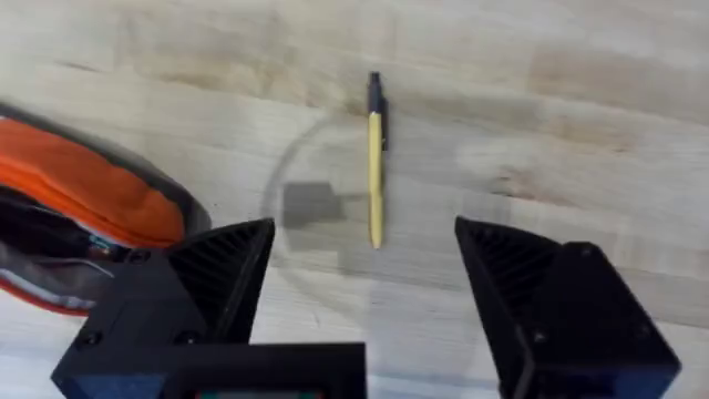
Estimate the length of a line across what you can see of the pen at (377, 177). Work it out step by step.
True size: about 14.5 cm
Opposite edges: (377, 72), (377, 247)
Apparent size = 247 - 72 = 175 px
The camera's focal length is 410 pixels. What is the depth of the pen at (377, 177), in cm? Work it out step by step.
Depth = focal length * true size / apparent size = 410 * 14.5 / 175 = 34.0 cm
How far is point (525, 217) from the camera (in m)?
0.355
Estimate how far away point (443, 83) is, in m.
0.339
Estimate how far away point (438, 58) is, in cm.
33.7
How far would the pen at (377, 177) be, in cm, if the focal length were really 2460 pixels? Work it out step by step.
Depth = focal length * true size / apparent size = 2460 * 14.5 / 175 = 203.8 cm
